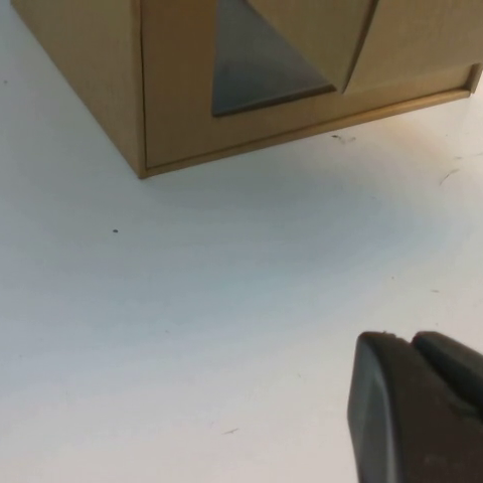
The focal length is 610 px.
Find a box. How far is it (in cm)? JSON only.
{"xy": [190, 83], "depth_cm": 36.9}
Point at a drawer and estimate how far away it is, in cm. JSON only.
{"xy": [365, 44], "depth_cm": 26.6}
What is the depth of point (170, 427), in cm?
26.0
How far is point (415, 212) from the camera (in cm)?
36.9
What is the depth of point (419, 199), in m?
0.378
